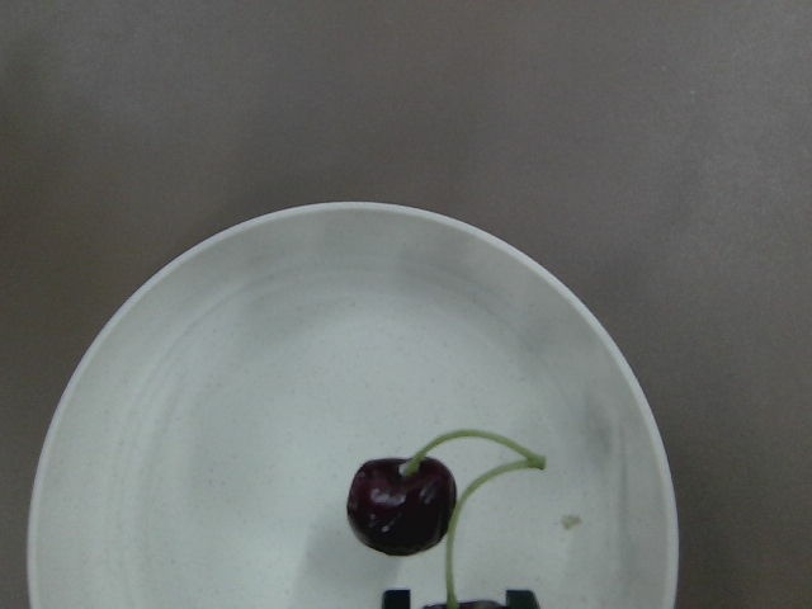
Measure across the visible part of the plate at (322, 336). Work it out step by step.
Real span: about 18.3 cm
Edges: (58, 406), (647, 406)
Apparent span = 647 - 58 = 589 px
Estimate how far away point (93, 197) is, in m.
0.240
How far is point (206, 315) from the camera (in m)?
0.203
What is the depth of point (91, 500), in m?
0.194
